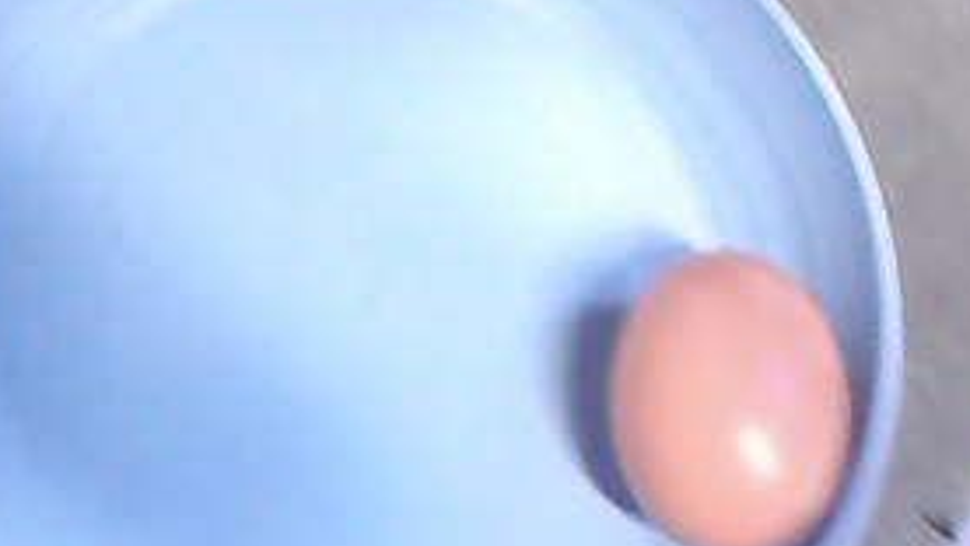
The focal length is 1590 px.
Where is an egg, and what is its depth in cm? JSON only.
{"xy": [726, 397], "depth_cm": 32.3}
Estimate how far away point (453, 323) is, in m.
0.369
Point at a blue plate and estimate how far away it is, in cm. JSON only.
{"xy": [267, 169], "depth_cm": 37.3}
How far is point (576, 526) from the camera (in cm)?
36.1
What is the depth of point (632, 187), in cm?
38.4
